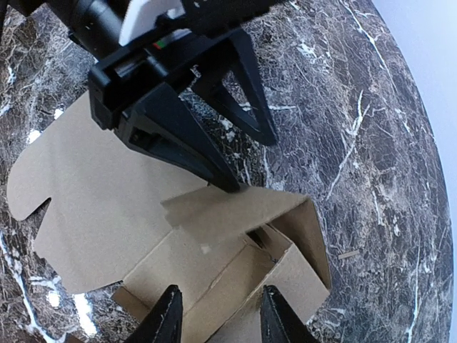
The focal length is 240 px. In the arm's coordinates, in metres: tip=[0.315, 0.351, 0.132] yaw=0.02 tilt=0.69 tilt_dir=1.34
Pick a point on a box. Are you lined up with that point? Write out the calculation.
Box: pixel (131, 218)
Going straight down, the gripper lands at: (196, 259)
Error right in the picture ≈ -0.057 m
Error up in the picture ≈ 0.035 m
Picture right, in the arm's axes = (cos(yaw), sin(yaw)) = (cos(0.02), sin(0.02)) = (1.000, 0.020)
Picture up, in the arm's axes = (-sin(yaw), cos(yaw)) = (-0.020, 1.000)
Move = error right × picture right + error up × picture up = -0.057 × (1.000, 0.020) + 0.035 × (-0.020, 1.000) = (-0.058, 0.034) m
Goal = tip + move = (0.315, 0.351) + (-0.058, 0.034) = (0.257, 0.385) m
Length of the move = √((-0.058)² + 0.034²) = 0.067 m
Lined up (within 0.02 m)? 0.067 ≥ 0.02, so no
